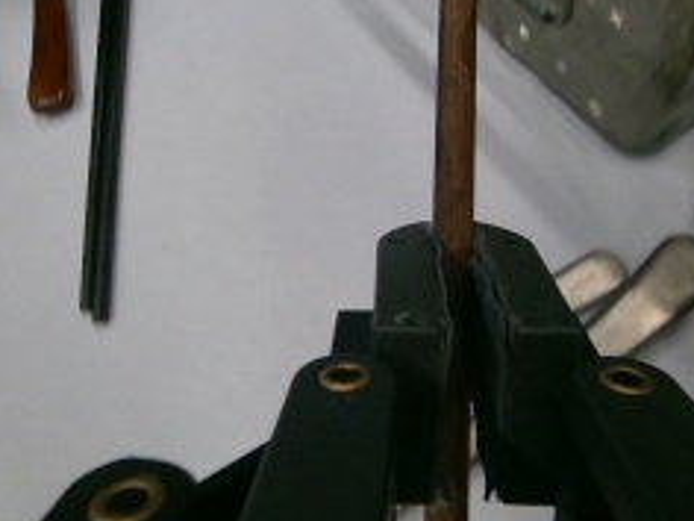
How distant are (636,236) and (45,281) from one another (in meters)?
0.19

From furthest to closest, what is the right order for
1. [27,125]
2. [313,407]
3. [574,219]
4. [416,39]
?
[27,125] → [416,39] → [574,219] → [313,407]

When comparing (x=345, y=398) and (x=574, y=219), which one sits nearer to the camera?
(x=345, y=398)

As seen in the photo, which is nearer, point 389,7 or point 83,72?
point 389,7

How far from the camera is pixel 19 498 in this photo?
0.624 ft

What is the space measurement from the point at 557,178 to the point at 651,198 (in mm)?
27

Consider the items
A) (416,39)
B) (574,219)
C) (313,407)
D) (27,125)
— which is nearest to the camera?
(313,407)

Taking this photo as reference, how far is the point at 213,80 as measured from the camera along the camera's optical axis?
9.30 inches

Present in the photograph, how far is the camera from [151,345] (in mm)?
199

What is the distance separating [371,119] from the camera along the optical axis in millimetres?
213

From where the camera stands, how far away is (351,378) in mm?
71

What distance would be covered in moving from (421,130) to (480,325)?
13.3cm

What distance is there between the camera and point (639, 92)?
162mm

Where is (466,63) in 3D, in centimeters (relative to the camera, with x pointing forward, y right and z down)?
(8.9, 1.7, -2.8)

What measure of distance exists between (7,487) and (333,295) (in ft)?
0.36

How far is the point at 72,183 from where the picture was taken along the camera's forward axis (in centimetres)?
23.2

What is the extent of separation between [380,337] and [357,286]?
11.7 centimetres

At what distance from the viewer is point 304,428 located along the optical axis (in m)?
0.06

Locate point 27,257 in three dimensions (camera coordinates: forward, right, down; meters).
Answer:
(0.224, -0.108, -0.001)

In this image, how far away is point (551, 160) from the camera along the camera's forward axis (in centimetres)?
19.1

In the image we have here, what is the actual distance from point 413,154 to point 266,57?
0.07 m

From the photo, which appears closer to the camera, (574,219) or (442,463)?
(442,463)

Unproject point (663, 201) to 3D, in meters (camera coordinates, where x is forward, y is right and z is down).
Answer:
(0.178, 0.091, -0.017)
